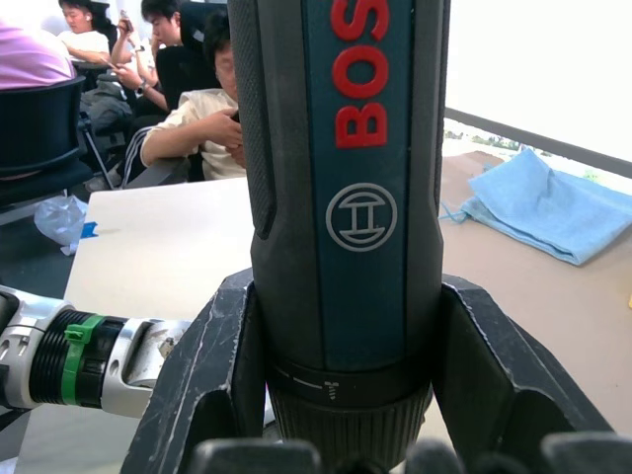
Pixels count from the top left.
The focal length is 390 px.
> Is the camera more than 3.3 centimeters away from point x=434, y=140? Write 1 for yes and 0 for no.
1
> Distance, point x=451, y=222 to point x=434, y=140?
Straight line: 49.6 centimeters.
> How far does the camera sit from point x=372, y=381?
Looks like 7.3 centimeters.
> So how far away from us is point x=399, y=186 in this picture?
It's roughly 6.3 centimeters from the lens.
